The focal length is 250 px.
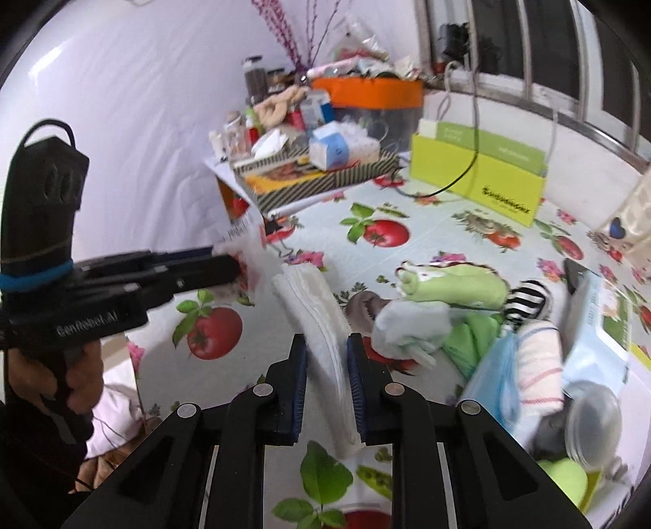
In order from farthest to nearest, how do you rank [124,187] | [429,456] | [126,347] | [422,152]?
[124,187] → [422,152] → [126,347] → [429,456]

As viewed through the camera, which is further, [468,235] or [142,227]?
[142,227]

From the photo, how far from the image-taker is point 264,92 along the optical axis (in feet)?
2.441

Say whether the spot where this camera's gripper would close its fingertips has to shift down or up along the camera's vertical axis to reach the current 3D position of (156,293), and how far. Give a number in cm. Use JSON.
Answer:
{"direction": "up", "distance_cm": 2.8}

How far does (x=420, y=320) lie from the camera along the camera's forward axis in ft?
0.577

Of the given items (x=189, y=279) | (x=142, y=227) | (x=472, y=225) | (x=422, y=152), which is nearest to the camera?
(x=189, y=279)

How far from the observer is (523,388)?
0.126 meters

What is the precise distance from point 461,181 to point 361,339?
1.362 ft

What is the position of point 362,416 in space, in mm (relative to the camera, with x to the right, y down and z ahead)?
(12, 44, 70)

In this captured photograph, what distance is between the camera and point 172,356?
223 mm

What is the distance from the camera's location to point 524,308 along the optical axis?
16.1 centimetres

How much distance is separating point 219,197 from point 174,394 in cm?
99.6

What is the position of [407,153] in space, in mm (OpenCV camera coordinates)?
(234, -350, 620)

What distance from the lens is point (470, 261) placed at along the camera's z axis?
0.913 ft

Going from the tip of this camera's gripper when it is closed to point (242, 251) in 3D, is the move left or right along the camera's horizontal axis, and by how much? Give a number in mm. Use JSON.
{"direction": "left", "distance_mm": 53}

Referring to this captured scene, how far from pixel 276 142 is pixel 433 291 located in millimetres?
598

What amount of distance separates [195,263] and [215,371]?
0.425ft

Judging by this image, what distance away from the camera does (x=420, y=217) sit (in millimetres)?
357

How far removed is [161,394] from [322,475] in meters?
0.170

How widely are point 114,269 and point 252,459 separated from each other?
15.8 centimetres

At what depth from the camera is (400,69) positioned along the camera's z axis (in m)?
0.465

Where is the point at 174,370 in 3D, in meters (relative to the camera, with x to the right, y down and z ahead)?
(-0.154, 0.096, 0.210)

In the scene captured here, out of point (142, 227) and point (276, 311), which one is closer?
point (276, 311)

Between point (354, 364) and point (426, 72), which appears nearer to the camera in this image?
point (354, 364)

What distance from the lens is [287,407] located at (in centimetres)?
7.3

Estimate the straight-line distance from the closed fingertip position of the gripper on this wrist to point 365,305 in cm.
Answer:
12.8

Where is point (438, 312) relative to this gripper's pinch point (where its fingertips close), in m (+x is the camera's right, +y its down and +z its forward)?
(0.086, -0.009, 0.049)
